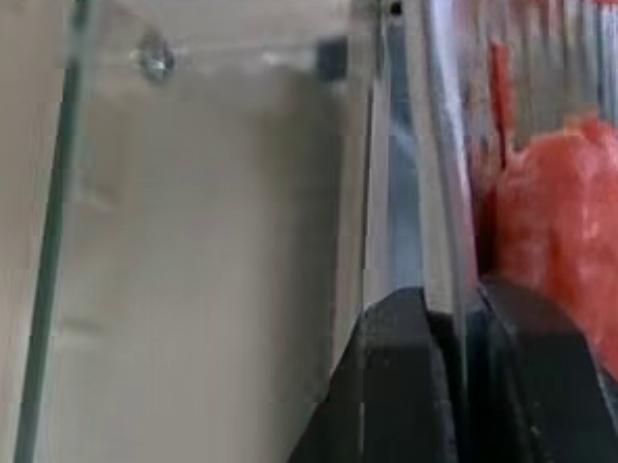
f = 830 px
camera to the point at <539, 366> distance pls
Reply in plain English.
From the viewpoint of this photo, the point at <539, 366> is 68 millimetres away.
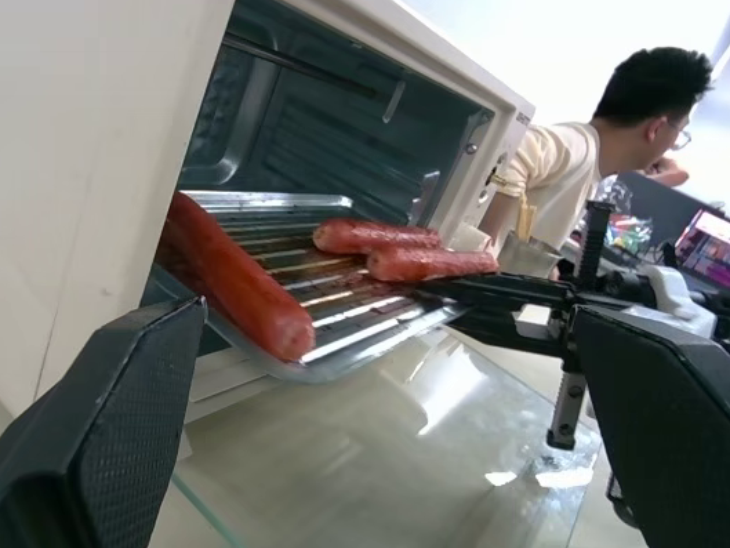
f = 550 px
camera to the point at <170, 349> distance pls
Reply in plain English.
From the viewpoint of this photo, the point at <170, 349> is 82 millimetres away.
